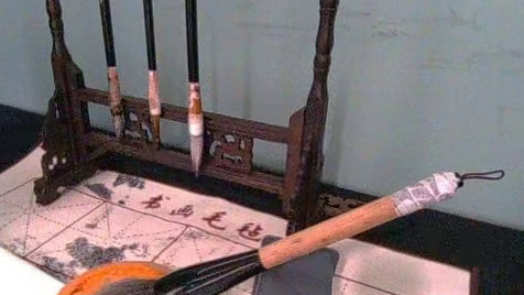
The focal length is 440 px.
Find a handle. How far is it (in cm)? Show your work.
Location: (435, 188)
Opposite edges: (261, 262), (460, 178)
Apparent size = sqrt((460 - 261)^2 + (262 - 178)^2) = 216 px
True size ≈ 11.8 cm
Distance from the camera = focal length * true size / apparent size = 440 * 11.8 / 216 = 24.0 cm
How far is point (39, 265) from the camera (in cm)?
35.6
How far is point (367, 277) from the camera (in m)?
0.352
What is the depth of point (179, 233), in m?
0.394
